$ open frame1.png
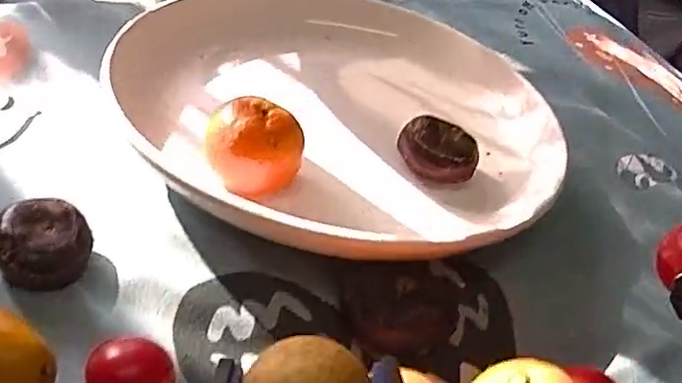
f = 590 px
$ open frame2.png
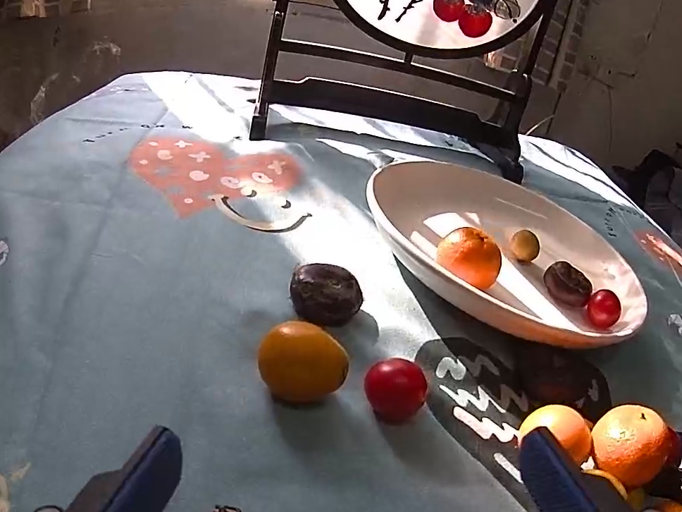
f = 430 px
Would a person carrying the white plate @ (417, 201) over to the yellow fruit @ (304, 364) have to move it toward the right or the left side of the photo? left
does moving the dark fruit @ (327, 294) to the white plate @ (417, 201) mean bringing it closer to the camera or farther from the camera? farther
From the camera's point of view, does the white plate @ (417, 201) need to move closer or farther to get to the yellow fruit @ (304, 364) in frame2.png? closer
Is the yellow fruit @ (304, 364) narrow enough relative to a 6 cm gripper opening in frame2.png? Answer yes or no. yes
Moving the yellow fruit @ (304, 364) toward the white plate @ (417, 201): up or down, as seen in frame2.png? up
